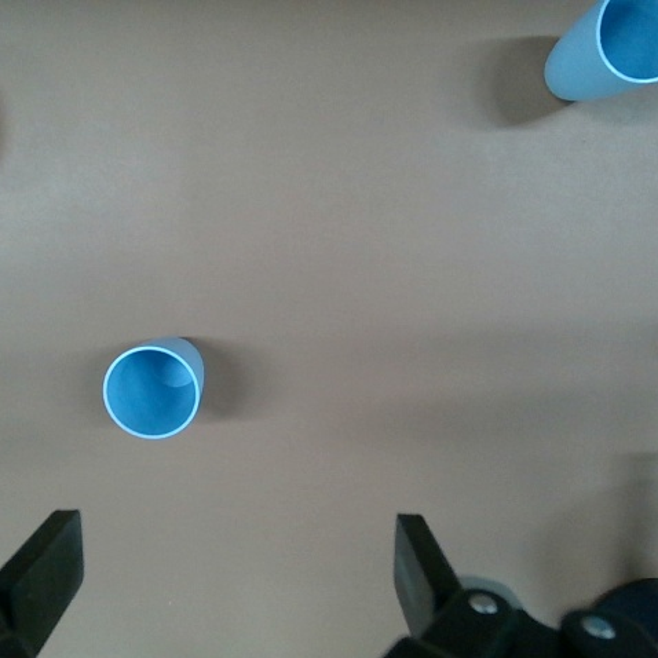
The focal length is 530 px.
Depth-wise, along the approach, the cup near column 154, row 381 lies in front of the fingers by 0.355 m.
